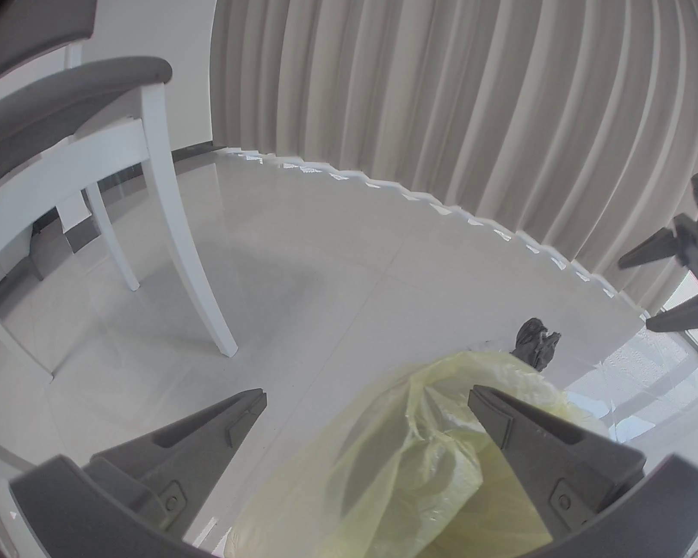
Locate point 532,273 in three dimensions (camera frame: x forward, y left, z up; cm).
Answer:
(75.4, -75.8, 2.5)

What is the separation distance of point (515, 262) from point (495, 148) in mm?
535

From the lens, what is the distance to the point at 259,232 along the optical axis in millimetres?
711

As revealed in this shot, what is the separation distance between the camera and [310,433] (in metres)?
0.308

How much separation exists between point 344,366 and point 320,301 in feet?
0.570

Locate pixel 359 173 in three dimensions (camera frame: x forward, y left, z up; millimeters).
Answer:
(1251, -59, 625)

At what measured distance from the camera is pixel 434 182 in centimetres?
107.9

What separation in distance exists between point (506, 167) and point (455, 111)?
0.361 m

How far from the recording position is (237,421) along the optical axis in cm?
7.3

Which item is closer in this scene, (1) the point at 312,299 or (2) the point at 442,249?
(1) the point at 312,299

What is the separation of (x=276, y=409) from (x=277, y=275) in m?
0.337

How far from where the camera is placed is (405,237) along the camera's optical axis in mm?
802

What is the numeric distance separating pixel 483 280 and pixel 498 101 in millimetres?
842

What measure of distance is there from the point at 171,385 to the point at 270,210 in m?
0.692

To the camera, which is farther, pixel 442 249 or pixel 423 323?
pixel 442 249

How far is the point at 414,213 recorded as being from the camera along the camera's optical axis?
0.985m

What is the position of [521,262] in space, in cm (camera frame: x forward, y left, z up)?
(80.6, -74.6, 7.5)

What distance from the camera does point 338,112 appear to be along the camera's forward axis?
1.065 metres

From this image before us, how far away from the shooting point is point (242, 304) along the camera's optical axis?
483 millimetres

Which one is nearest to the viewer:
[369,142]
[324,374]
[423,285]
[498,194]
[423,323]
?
[324,374]

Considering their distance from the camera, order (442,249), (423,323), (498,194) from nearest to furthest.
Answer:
(423,323)
(442,249)
(498,194)

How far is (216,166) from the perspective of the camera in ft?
4.165

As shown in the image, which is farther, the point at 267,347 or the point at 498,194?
the point at 498,194
